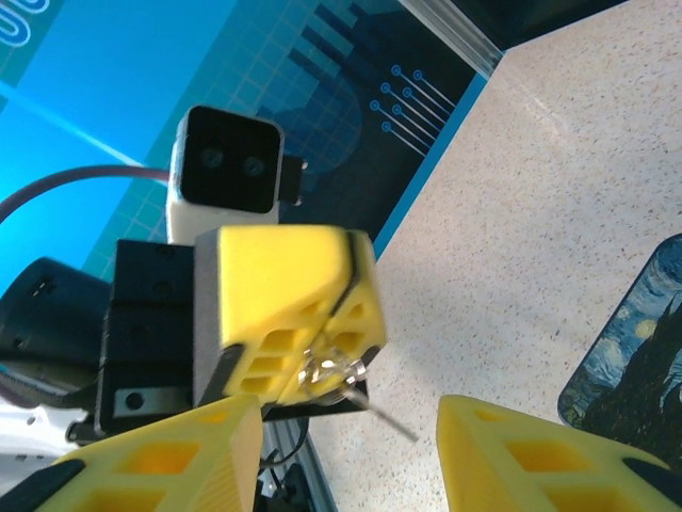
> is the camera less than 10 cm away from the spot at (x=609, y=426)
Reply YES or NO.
NO.
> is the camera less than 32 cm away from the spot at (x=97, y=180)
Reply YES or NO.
NO.
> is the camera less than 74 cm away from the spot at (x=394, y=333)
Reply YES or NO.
YES.
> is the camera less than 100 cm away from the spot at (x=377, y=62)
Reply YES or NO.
YES.
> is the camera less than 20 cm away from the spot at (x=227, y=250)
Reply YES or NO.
YES.
